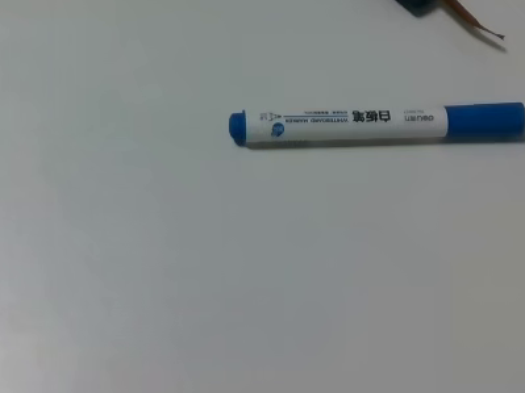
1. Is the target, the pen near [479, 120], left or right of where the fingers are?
right
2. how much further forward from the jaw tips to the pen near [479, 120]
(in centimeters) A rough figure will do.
25
